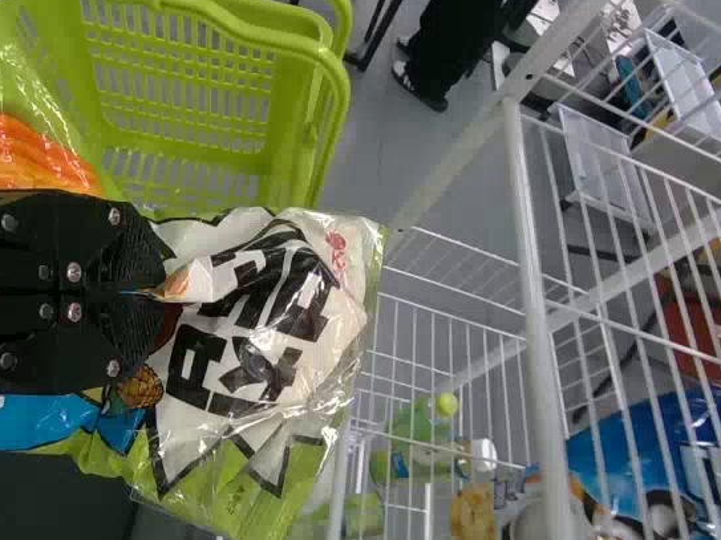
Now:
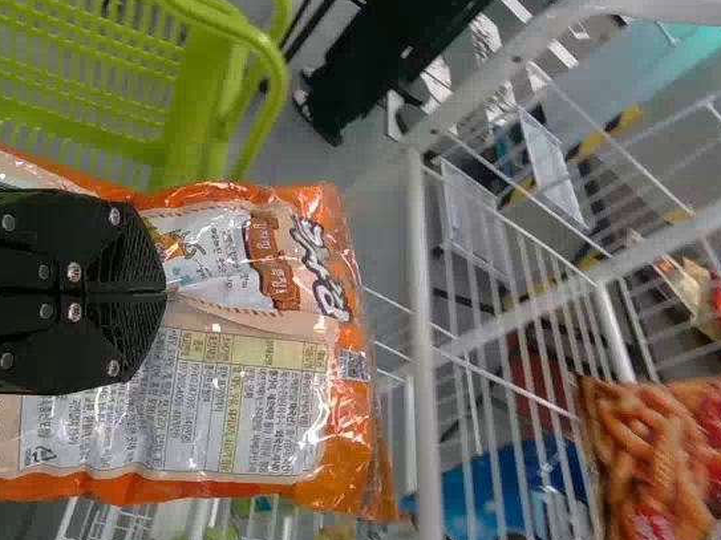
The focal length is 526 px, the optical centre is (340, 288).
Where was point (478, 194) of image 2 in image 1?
[605, 137]
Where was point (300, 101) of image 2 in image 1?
[400, 72]
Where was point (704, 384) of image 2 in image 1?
out of view
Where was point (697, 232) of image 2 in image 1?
out of view
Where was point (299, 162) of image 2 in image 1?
[406, 134]
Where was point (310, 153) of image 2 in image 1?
[415, 123]
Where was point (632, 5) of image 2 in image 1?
out of view
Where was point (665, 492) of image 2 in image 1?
out of view
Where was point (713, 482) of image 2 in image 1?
out of view
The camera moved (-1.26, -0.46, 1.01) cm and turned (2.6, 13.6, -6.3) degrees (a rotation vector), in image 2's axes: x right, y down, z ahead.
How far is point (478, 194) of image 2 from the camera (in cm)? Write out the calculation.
Same point in image 1: (605, 137)
Lens distortion: small
Without the rotation = (605, 137) rotated by (-2.6, -13.6, 6.3) degrees = (473, 195)
Shift in x = 473 - 478 = -5 px, too small to triangulate
Estimated depth ~ 252.7 cm
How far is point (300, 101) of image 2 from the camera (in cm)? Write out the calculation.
Same point in image 1: (400, 72)
Lens distortion: small
Without the rotation = (400, 72) rotated by (-2.6, -13.6, 6.3) degrees = (296, 101)
Shift in x = 296 - 300 = -4 px, too small to triangulate
Estimated depth ~ 204.8 cm
